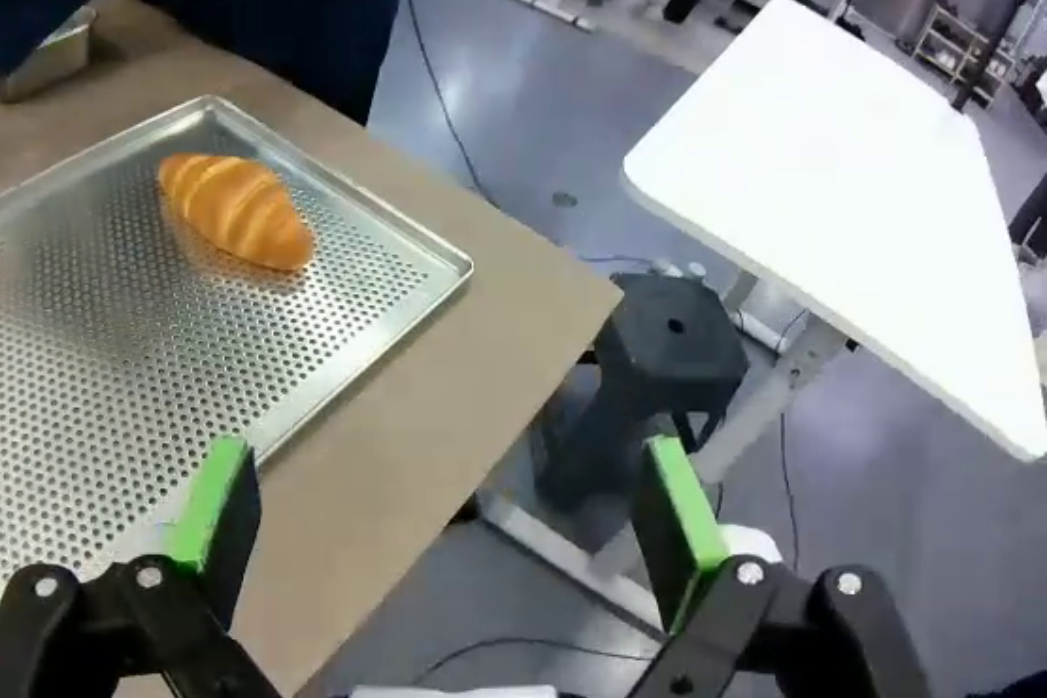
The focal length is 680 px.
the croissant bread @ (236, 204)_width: 0.066m
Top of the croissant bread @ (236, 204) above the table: 0.052m
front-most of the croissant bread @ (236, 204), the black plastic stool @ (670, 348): The croissant bread
